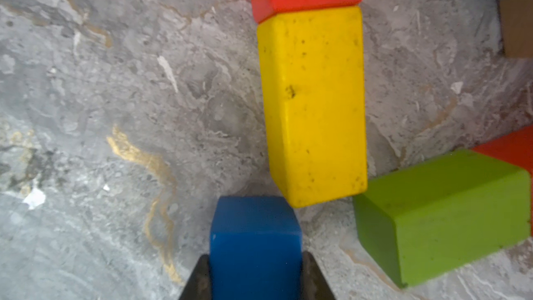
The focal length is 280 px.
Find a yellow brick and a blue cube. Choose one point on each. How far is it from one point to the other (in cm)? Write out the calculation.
Yellow brick: at (310, 45), depth ≈ 8.5 cm
Blue cube: at (255, 230), depth ≈ 8.8 cm
Offset across the image ≈ 5.7 cm
Depth offset = 8.8 - 8.5 = 0.3 cm
Distance = sqrt(offset across the image^2 + depth offset^2) = sqrt(5.7^2 + 0.3^2) = 5.7 cm
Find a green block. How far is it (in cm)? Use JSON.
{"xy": [444, 211], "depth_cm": 10.6}
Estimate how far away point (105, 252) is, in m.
0.111
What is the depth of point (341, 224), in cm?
13.1
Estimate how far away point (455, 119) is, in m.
0.134
